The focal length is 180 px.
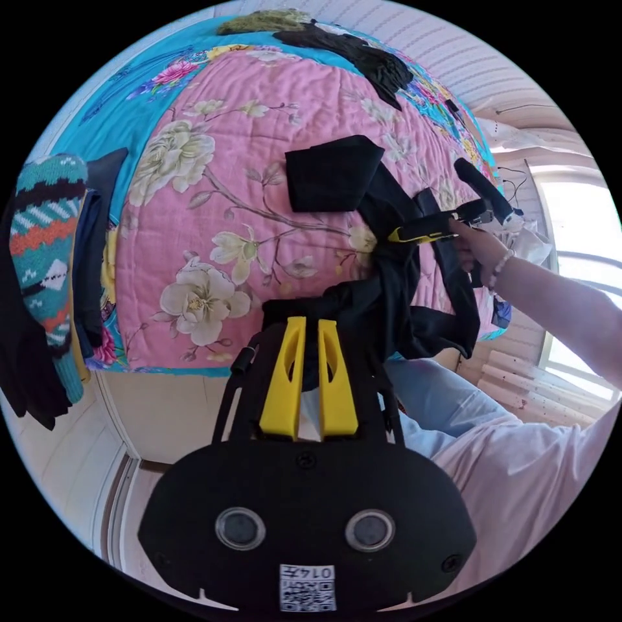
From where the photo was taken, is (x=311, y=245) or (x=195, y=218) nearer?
(x=195, y=218)

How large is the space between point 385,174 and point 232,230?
344mm

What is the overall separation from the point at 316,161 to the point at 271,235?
15.5 cm

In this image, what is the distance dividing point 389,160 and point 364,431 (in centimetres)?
52.2

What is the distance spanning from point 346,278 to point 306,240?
0.10 m

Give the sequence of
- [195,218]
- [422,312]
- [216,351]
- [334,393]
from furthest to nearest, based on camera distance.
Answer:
[422,312] → [216,351] → [195,218] → [334,393]

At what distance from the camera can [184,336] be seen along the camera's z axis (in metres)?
0.24

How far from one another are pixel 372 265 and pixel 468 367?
7.084 ft

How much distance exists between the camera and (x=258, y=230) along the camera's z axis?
0.822ft

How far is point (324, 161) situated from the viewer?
243 millimetres

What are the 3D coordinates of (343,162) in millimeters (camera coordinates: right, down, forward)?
(49, -264, 246)

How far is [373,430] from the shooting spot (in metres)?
0.06

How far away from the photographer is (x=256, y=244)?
0.25 metres

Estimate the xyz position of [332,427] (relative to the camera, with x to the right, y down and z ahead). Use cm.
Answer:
(0.6, 4.1, 6.0)

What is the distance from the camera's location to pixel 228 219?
23.0 cm

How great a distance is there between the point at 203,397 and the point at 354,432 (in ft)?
3.36

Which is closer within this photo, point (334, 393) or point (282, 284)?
point (334, 393)

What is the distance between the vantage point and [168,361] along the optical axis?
0.24 meters

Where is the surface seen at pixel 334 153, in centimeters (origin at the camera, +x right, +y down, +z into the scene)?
(3.3, -27.9, 23.9)

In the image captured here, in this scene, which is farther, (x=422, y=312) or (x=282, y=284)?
(x=422, y=312)

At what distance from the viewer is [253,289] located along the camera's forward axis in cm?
26.4

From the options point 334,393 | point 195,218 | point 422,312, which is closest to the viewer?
point 334,393

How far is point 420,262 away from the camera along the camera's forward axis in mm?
396
